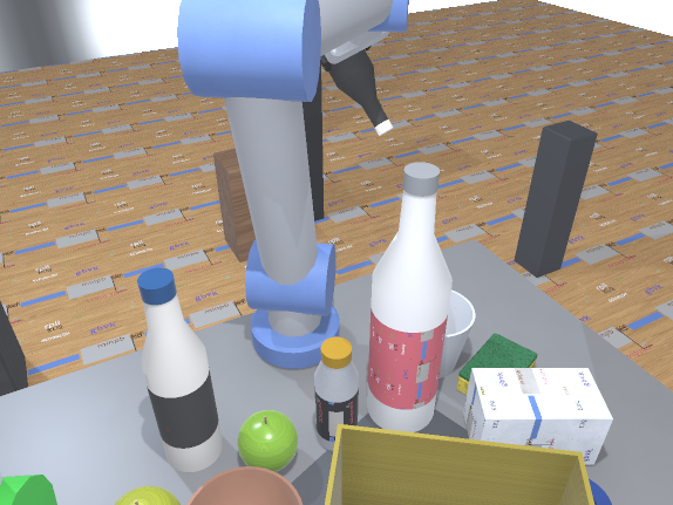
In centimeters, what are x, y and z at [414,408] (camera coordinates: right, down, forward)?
(8.2, 16.3, 60.9)

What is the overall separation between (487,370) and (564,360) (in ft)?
0.565

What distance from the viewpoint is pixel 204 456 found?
1.933ft

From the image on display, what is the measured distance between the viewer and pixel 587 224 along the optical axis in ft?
7.995

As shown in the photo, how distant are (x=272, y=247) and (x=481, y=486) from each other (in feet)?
0.988

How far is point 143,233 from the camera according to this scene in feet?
7.837

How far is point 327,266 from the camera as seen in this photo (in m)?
0.651

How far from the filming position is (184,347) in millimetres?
515

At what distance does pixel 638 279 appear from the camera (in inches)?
84.01

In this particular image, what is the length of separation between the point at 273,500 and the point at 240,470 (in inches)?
1.69

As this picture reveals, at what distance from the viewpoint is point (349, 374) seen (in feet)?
1.843

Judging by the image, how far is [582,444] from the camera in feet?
1.906

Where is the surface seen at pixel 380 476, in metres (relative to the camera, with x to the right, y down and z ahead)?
(0.040, 0.202, 0.525)

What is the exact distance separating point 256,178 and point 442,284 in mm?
196

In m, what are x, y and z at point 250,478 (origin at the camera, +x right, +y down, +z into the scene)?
(-0.082, 0.215, 0.549)

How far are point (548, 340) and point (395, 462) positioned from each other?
13.23 inches

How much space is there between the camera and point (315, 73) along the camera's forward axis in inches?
18.75

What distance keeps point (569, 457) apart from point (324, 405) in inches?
8.91
